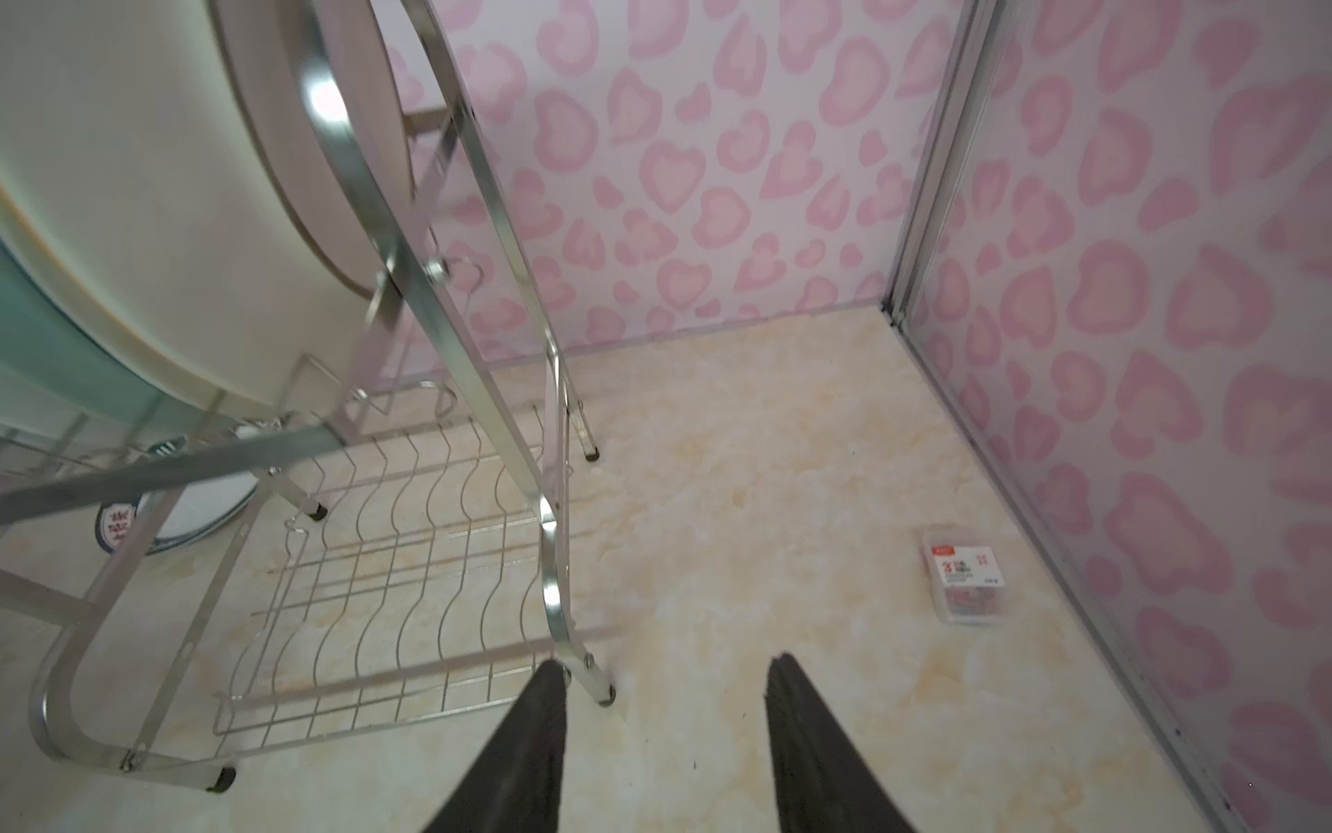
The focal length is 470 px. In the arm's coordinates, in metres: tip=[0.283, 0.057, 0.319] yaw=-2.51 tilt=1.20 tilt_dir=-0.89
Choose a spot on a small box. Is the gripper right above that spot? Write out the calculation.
Small box: pixel (966, 573)
Spot straight below the gripper: (718, 812)
Offset right in the image ≈ 0.216 m
Offset up in the image ≈ 0.137 m
Image right, in the arm's axes = (cos(yaw), sin(yaw)) = (cos(-2.51), sin(-2.51)) = (-0.807, -0.590)
Image up, in the arm's axes = (-sin(yaw), cos(yaw)) = (0.590, -0.807)
Move = offset right × image right + offset up × image up = 0.216 × (-0.807, -0.590) + 0.137 × (0.590, -0.807) = (-0.093, -0.238) m
Goal = tip + move = (0.283, 0.057) + (-0.093, -0.238) = (0.190, -0.181) m
Length of the move = √((-0.093)² + (-0.238)²) = 0.256 m
Lined up (within 0.02 m)? 0.256 ≥ 0.02, so no
